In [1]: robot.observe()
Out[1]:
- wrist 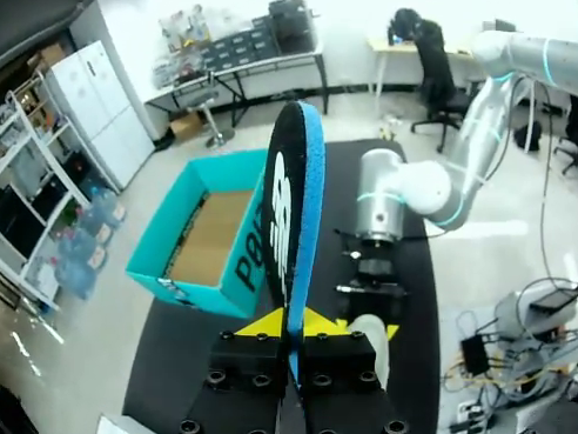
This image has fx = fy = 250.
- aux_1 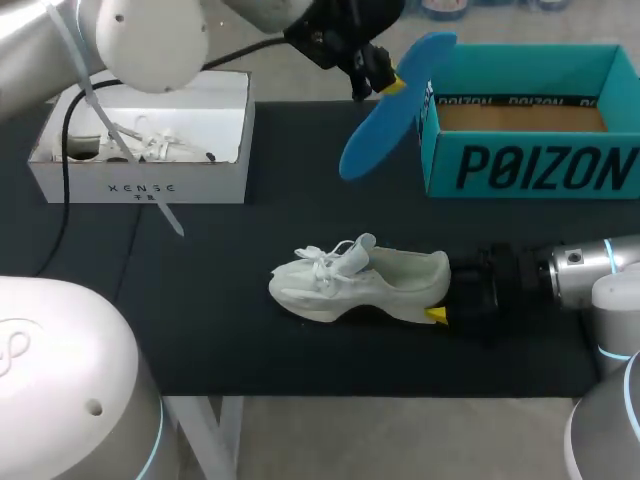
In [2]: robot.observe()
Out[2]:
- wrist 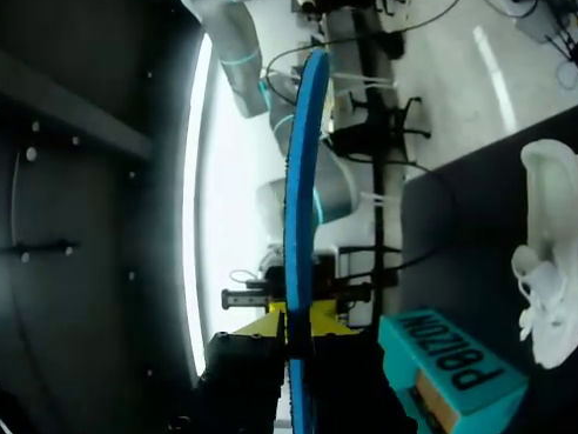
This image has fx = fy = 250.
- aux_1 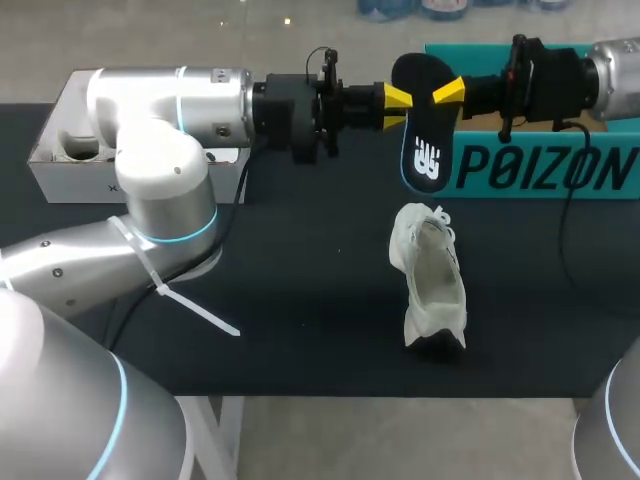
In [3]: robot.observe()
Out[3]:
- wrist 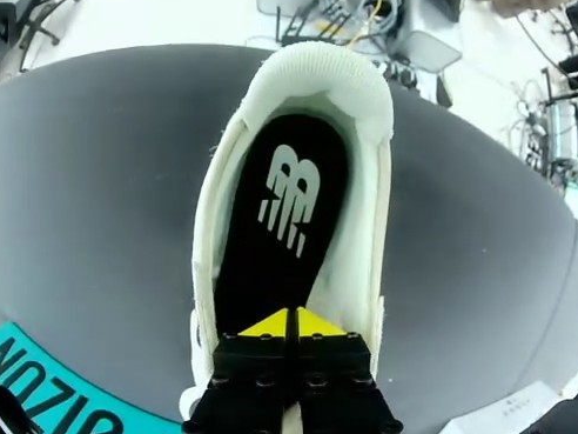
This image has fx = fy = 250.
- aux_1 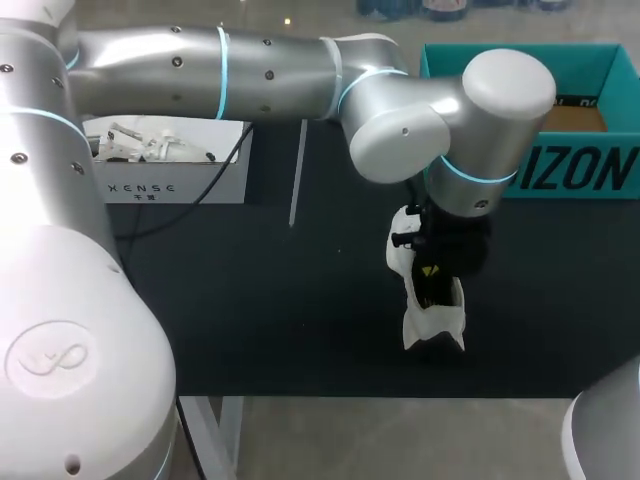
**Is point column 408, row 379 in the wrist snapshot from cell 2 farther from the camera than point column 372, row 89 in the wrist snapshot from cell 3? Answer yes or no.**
Yes

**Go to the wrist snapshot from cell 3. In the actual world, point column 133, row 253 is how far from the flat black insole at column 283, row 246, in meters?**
About 0.13 meters

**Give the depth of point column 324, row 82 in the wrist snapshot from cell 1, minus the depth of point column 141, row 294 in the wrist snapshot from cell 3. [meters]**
2.43 meters

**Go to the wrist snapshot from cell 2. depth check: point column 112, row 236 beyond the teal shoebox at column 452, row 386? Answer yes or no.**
Yes

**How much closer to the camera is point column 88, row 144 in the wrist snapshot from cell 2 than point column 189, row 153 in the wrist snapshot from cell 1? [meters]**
0.98 meters

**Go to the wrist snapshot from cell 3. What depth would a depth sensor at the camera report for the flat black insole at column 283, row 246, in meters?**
About 0.14 meters

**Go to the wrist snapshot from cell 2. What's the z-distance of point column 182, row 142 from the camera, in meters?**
About 2.77 meters

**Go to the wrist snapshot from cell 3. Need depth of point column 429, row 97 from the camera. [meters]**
About 0.80 meters

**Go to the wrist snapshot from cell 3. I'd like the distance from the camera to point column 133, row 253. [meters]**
About 0.18 meters

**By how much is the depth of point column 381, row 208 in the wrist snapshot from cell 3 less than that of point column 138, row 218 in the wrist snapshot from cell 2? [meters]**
2.81 meters

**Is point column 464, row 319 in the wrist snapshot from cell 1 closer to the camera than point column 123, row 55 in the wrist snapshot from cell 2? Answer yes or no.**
Yes

